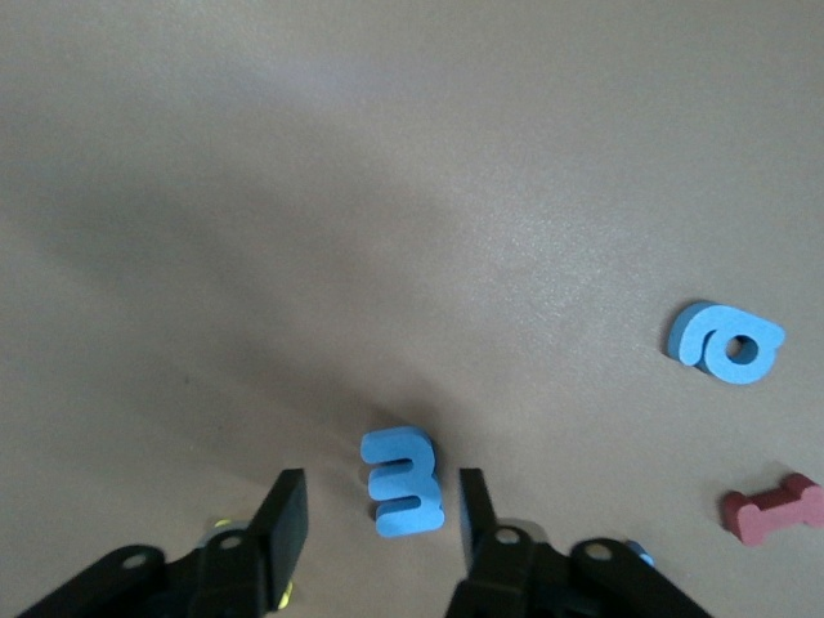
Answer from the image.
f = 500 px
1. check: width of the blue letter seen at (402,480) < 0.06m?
Yes
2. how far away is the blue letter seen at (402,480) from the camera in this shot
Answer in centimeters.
16.7
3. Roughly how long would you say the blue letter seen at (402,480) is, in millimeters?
37
